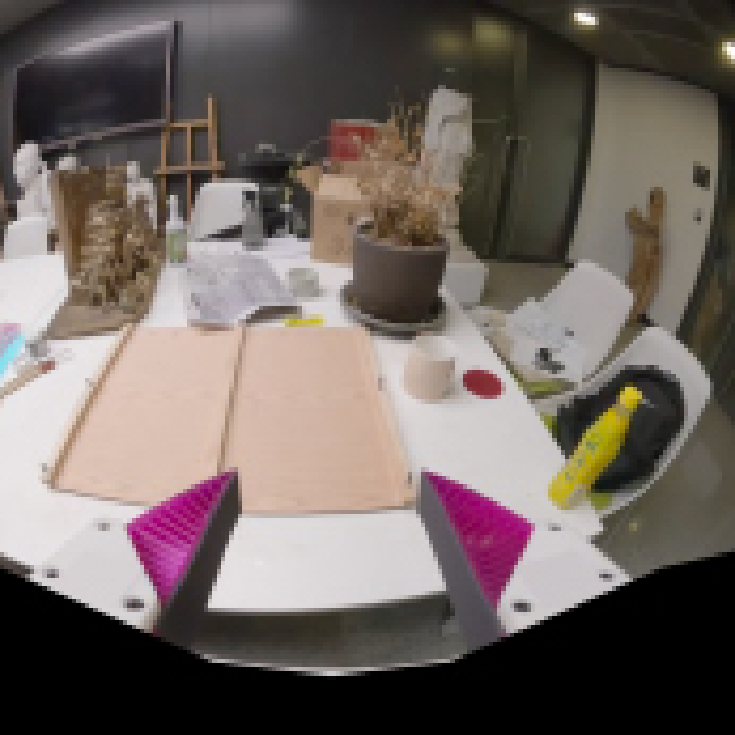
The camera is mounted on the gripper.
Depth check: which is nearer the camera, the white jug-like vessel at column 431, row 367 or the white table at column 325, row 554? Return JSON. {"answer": "white table"}
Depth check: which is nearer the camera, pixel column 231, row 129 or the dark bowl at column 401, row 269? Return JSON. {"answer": "dark bowl at column 401, row 269"}
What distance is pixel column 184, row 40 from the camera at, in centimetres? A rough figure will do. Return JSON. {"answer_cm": 158}
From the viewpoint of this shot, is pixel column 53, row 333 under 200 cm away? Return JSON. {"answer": true}
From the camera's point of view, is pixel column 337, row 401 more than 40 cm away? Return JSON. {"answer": true}
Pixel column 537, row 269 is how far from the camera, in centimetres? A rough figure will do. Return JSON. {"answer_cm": 369}
